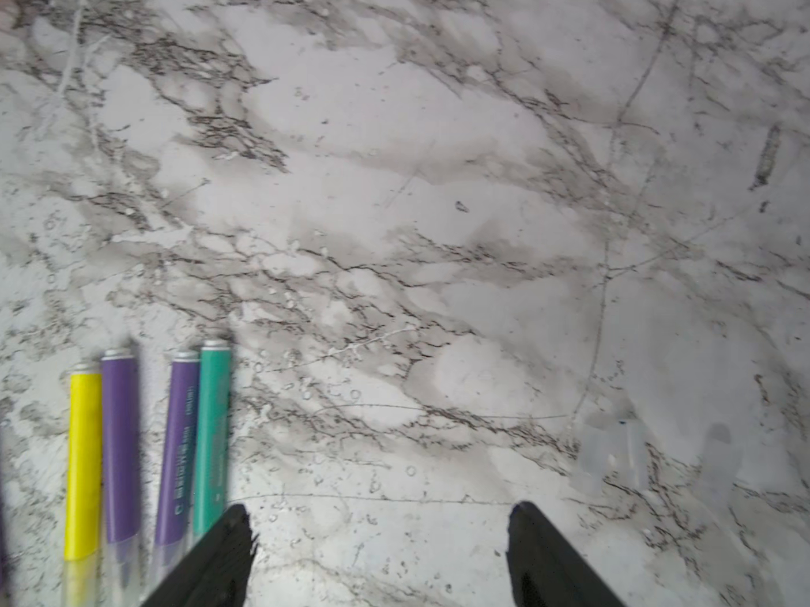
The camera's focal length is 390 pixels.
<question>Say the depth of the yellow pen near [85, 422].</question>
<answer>21.6 cm</answer>
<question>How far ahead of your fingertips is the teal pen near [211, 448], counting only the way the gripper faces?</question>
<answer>9.9 cm</answer>
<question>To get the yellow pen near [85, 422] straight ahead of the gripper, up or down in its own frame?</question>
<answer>down</answer>
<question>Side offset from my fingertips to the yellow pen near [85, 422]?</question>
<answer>left by 16.8 cm</answer>
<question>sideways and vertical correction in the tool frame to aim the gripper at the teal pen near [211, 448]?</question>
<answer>left by 9.8 cm; down by 7.4 cm</answer>
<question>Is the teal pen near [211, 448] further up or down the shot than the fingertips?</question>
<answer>up</answer>
